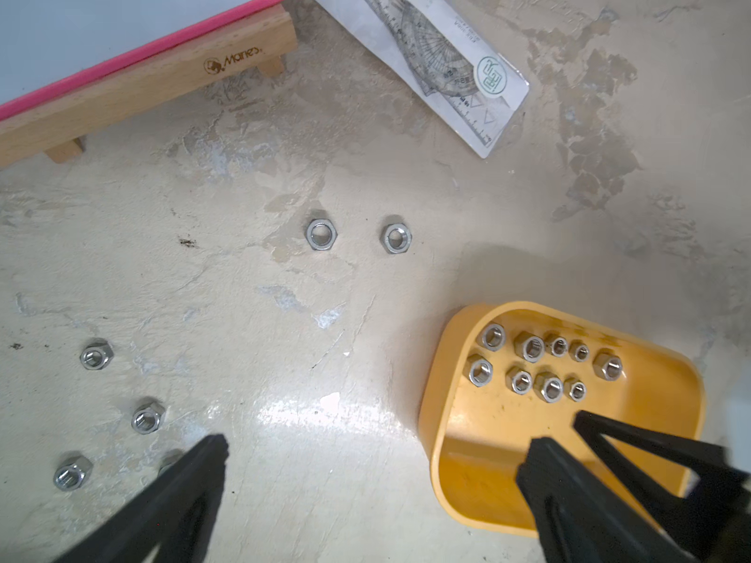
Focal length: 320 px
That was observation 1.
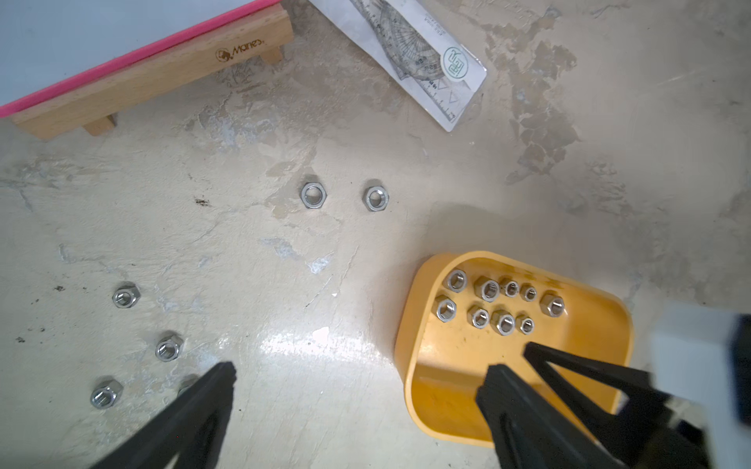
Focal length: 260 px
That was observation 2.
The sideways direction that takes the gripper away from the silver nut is right.
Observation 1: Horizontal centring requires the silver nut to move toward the right.
